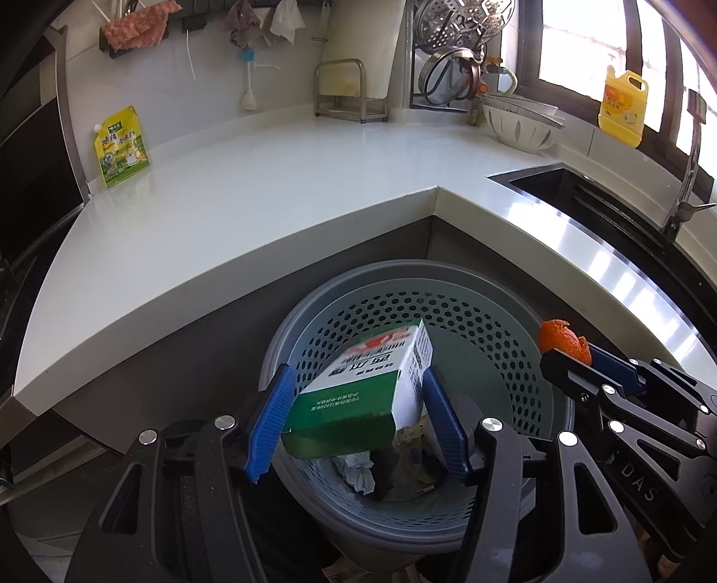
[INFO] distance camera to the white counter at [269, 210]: 22.7 cm.
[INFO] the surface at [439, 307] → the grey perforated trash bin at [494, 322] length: 6.5 cm.
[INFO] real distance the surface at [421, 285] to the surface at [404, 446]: 24.6 cm.
